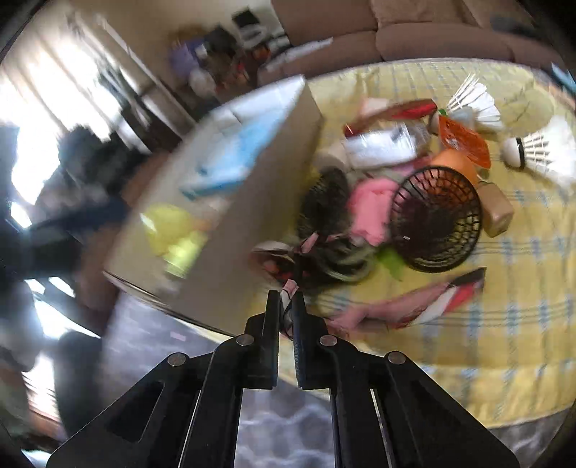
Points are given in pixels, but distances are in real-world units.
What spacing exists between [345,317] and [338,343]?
0.171 feet

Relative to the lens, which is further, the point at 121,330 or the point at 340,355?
the point at 121,330

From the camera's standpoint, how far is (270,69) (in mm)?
838

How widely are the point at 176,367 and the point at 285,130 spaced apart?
185 mm

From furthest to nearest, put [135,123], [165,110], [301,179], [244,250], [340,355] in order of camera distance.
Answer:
[165,110], [135,123], [301,179], [244,250], [340,355]

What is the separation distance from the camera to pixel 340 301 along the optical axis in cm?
13.4

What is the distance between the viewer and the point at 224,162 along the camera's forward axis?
0.886ft

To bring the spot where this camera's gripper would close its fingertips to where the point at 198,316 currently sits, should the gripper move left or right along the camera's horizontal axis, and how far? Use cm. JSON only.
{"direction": "left", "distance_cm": 5.3}

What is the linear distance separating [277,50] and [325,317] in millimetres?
1502

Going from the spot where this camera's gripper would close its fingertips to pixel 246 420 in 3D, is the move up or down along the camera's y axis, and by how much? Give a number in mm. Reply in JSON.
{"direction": "down", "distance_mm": 90}

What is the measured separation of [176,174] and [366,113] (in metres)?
0.271

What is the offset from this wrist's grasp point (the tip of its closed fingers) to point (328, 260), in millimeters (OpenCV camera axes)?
(28, -23, 11)

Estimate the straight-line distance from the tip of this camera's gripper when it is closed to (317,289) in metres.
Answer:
0.026

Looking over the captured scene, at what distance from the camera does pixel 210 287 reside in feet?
0.427

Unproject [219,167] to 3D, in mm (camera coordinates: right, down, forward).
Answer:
(-81, -92, 269)

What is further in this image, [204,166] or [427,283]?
[204,166]

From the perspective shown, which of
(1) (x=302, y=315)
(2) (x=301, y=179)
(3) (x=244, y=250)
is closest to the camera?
(1) (x=302, y=315)

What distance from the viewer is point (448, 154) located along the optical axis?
0.099 meters

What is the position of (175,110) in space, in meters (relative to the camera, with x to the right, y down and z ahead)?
(-0.794, -0.949, 1.302)

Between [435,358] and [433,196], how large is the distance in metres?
0.092

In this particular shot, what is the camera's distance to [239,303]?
154 millimetres

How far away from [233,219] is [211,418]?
115 millimetres

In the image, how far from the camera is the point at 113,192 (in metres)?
0.700

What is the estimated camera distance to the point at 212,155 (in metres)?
0.309

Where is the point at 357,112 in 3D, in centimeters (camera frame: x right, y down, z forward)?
(9.8, -16.5, 24.5)

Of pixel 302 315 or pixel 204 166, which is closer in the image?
pixel 302 315

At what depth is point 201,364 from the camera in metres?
0.068
